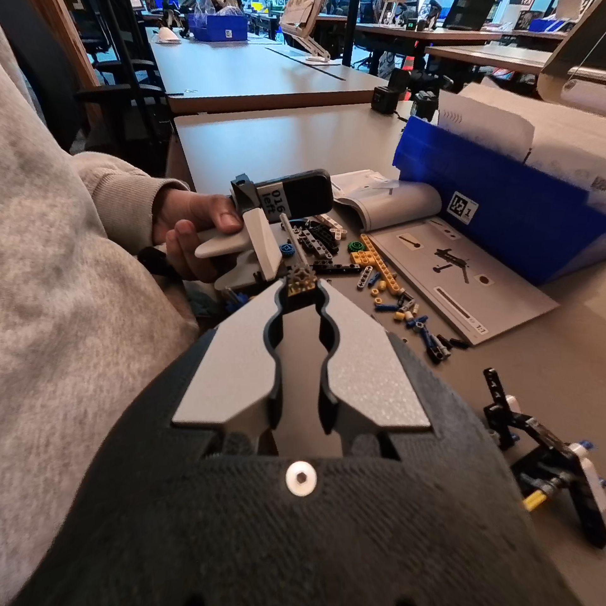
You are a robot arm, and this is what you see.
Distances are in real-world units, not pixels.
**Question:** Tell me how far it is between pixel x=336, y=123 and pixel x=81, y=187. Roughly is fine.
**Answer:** Approximately 65 cm.

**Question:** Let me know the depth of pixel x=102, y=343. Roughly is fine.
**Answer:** Approximately 17 cm.

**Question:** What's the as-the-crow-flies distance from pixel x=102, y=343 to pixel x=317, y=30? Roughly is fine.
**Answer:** Approximately 486 cm.

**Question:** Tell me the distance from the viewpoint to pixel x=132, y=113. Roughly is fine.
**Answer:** Approximately 97 cm.

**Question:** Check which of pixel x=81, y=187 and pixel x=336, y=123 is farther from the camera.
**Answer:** Pixel x=336, y=123.

